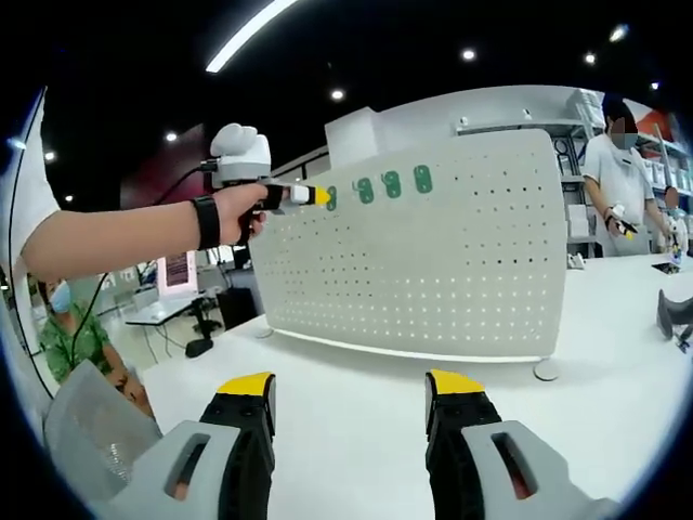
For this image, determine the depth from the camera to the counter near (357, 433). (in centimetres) approximately 24.5 centimetres
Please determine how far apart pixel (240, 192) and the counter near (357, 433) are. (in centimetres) approximately 33.5 centimetres
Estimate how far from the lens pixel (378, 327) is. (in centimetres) approximately 43.6 centimetres
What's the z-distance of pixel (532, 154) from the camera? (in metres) approximately 0.218 metres
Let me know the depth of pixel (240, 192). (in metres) approximately 0.230 metres
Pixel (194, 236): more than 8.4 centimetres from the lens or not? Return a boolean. true
